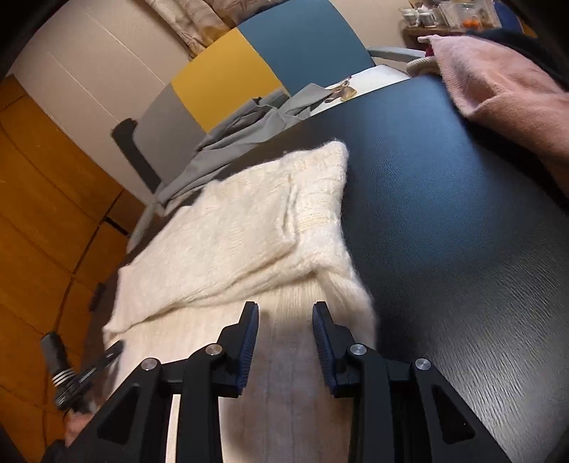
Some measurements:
which nearer point (339, 162) vs point (301, 401): point (301, 401)
point (209, 269) depth estimate: 18 cm
distance between point (201, 330) and point (209, 269): 6 cm
